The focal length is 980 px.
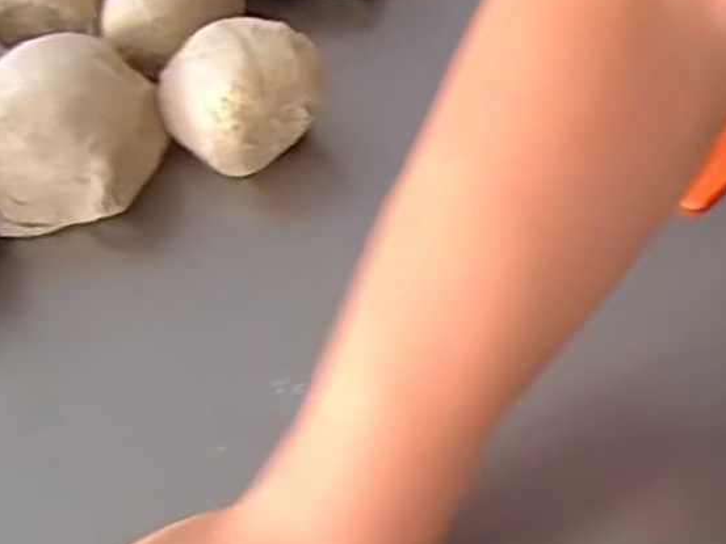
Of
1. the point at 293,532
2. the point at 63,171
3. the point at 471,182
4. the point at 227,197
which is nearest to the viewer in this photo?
the point at 471,182

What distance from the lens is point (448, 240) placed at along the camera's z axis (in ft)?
1.052

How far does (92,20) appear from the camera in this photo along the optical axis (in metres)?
0.620

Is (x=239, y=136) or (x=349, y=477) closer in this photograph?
(x=349, y=477)

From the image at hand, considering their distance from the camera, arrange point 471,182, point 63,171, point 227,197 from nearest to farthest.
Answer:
point 471,182, point 63,171, point 227,197

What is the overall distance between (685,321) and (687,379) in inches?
1.42

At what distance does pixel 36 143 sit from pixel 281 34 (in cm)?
14.0

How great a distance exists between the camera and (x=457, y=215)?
0.317 meters

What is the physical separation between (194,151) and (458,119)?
27.3cm

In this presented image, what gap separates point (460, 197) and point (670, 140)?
0.070 metres

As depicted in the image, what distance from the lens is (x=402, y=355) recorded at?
33.3 centimetres

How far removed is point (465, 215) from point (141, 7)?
0.345 m

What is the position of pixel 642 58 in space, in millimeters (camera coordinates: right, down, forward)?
(85, -65, 291)

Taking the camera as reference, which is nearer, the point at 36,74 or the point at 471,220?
the point at 471,220

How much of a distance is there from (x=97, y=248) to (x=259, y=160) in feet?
0.343

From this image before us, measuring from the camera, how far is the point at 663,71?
11.56 inches

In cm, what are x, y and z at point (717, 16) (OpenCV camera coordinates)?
(10.6, -7.7, 28.5)

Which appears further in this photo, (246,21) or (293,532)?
(246,21)

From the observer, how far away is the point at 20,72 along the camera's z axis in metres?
0.543

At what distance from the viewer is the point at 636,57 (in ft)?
0.954

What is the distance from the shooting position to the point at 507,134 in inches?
12.00

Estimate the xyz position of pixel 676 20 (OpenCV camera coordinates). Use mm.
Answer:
(94, -75, 285)

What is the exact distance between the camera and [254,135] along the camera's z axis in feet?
1.746
